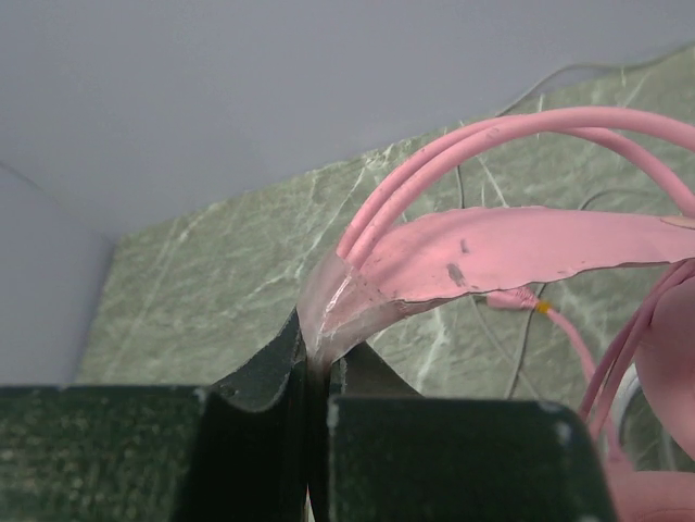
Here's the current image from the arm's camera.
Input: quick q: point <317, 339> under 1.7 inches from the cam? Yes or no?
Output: No.
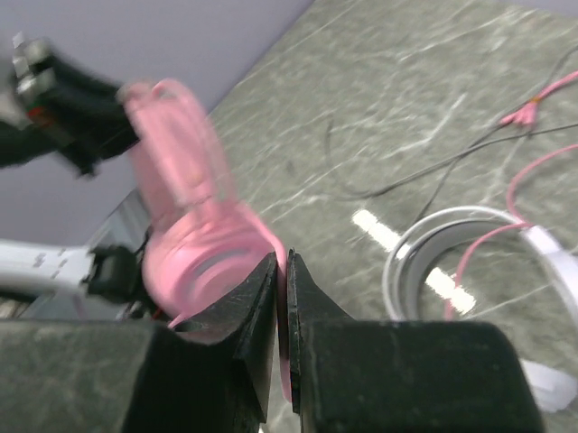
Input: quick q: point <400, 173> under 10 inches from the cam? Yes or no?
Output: No.
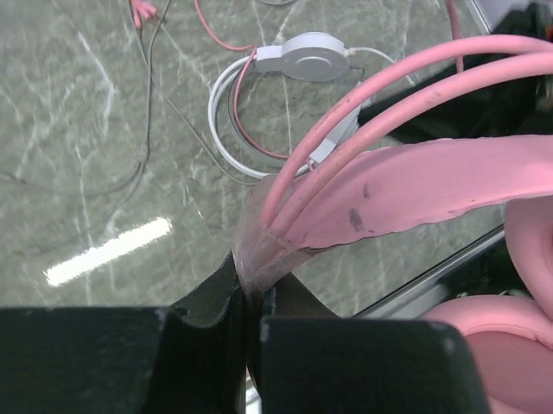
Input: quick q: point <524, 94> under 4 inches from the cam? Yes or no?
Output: No.
